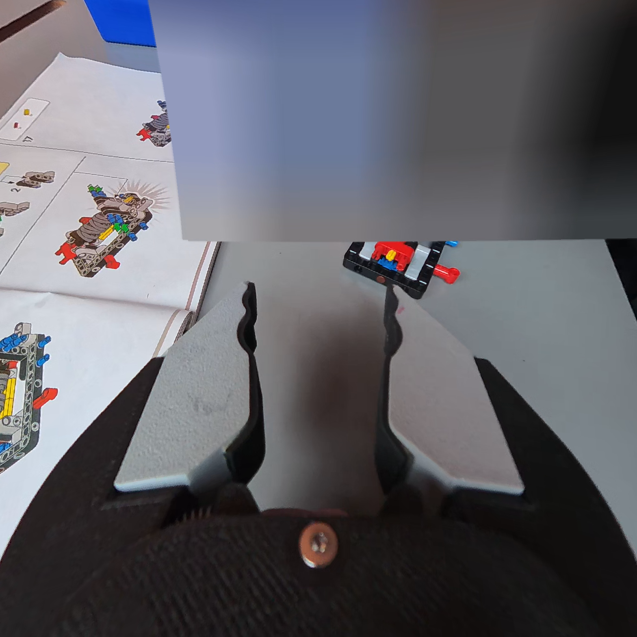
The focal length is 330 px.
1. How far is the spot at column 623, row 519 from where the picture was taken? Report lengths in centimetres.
15.5 cm
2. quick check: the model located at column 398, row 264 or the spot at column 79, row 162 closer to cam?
The model located at column 398, row 264
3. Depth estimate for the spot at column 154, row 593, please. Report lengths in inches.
1.8 in
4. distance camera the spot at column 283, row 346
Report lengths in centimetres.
18.7 cm
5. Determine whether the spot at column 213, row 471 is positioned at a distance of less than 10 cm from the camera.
Yes
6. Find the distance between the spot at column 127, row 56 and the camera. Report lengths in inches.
13.3 in
